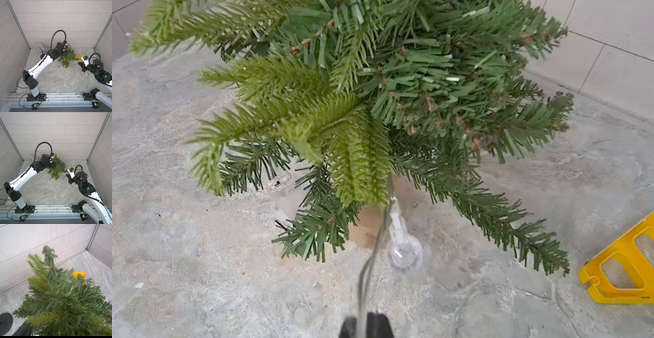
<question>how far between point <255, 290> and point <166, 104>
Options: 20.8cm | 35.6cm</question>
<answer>35.6cm</answer>
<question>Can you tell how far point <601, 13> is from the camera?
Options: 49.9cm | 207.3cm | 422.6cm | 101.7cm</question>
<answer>49.9cm</answer>
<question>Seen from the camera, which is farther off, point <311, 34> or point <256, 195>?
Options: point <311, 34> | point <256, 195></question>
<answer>point <256, 195></answer>
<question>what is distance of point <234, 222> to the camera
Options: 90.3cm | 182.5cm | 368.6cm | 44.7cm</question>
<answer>44.7cm</answer>
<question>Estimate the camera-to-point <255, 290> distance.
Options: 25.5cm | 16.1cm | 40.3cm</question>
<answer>40.3cm</answer>
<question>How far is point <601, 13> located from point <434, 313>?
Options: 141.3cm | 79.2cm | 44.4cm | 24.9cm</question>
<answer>44.4cm</answer>
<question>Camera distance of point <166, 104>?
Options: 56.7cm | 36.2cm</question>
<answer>56.7cm</answer>
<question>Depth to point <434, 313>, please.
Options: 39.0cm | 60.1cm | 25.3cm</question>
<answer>39.0cm</answer>
